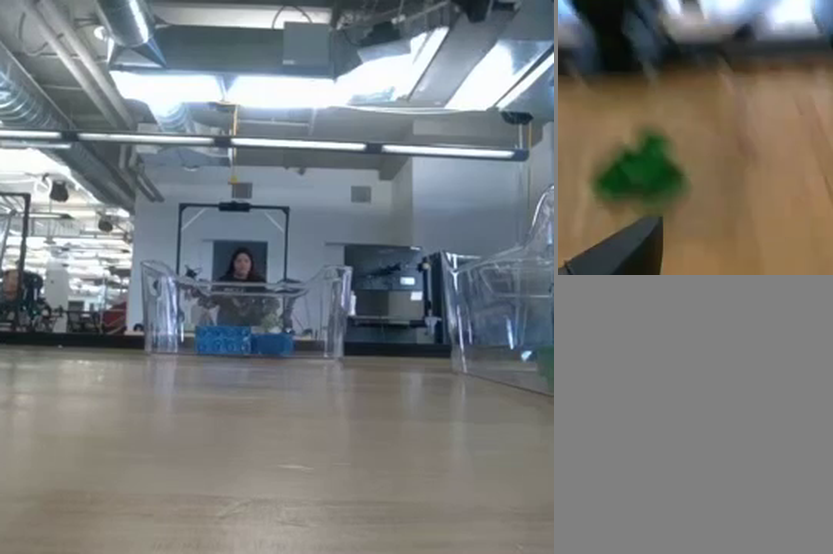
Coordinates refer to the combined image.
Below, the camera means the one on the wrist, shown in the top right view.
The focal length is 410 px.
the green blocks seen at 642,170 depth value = 19.4 inches
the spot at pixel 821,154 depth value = 21.8 inches
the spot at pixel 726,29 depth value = 29.9 inches
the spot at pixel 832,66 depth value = 27.6 inches
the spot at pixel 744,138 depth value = 22.7 inches
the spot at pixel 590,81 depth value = 26.7 inches
